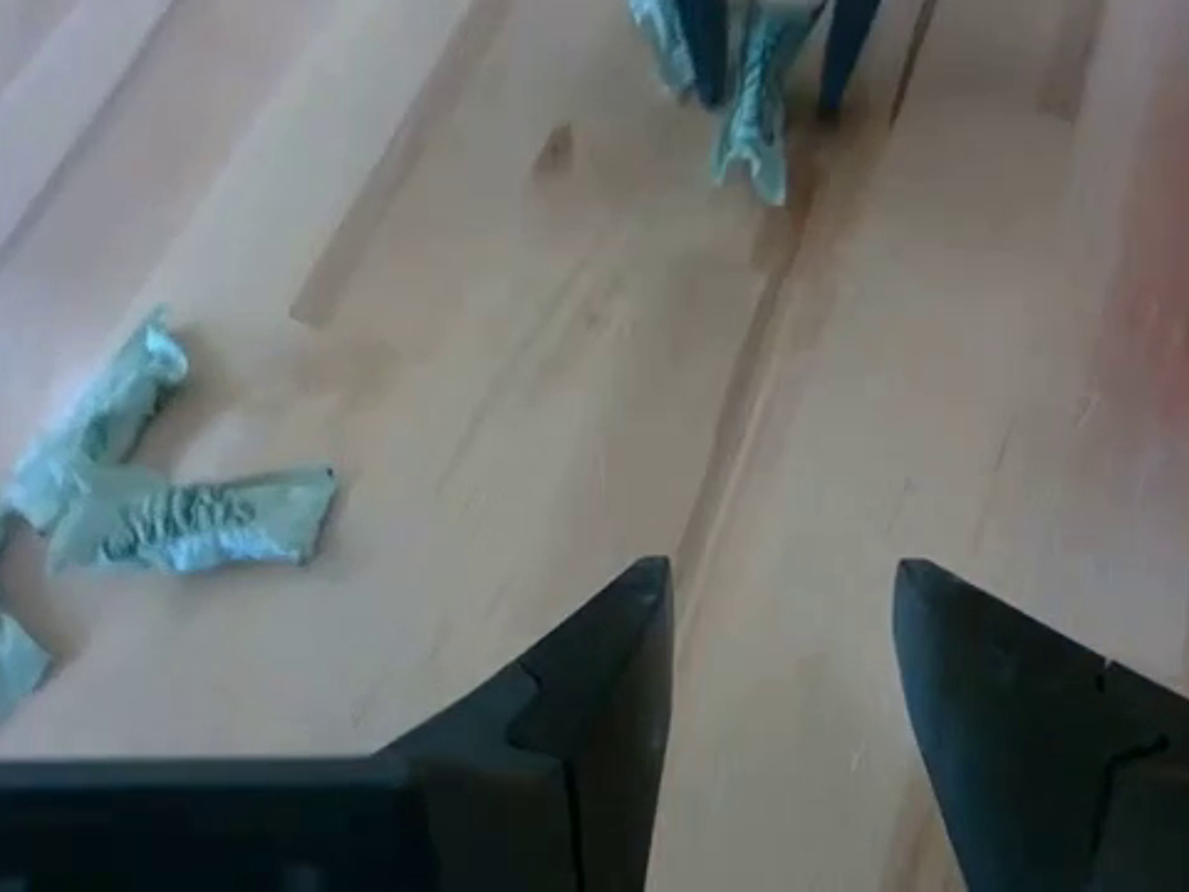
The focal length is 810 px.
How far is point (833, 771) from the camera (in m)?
0.152
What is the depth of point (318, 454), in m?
0.186
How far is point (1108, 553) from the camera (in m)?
0.163
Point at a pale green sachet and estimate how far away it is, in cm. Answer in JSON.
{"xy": [92, 437], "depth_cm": 18.6}
